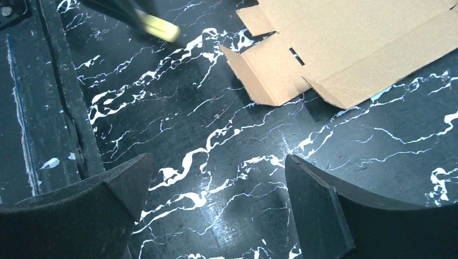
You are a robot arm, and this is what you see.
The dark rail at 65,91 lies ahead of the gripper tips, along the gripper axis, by 7.6 inches.
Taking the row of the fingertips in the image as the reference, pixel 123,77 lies above it.
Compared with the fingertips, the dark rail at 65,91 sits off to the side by 9.4 inches left.
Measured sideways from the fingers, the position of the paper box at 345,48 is 5.9 inches right.
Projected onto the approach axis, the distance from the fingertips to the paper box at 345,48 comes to 6.8 inches.
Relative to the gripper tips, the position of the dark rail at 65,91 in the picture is higher.
